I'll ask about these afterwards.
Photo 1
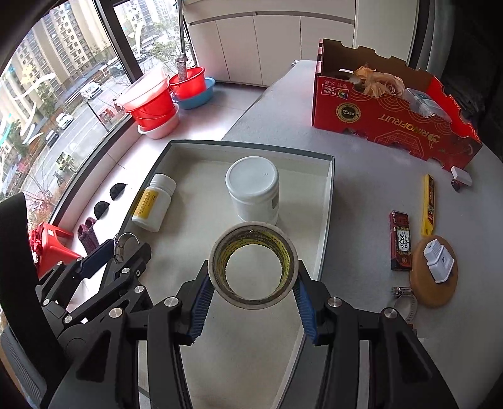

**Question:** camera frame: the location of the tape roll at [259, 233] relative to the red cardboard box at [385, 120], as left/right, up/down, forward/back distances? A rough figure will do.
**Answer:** Left 17 centimeters, down 14 centimeters, back 8 centimeters

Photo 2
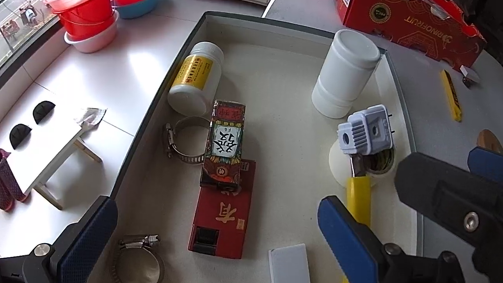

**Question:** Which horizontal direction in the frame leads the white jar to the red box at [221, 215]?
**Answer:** Left

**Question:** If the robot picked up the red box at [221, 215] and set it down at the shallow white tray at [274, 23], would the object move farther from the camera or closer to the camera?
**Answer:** Farther

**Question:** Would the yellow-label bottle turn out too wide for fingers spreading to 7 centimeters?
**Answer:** No

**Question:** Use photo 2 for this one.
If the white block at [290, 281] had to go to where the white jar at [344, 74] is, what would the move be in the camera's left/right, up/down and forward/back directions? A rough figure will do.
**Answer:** Right 5 centimeters, up 13 centimeters, forward 4 centimeters

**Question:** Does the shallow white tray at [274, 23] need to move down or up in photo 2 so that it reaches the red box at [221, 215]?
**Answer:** Down

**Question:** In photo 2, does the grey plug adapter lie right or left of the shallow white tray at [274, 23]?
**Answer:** Right

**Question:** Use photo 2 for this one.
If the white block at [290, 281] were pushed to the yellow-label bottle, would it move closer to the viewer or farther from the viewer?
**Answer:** Farther

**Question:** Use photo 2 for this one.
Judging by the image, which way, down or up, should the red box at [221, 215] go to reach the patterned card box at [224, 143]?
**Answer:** Up

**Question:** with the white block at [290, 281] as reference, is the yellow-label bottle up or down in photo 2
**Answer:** Up

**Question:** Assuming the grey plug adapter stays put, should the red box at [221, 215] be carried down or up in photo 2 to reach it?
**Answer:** Up

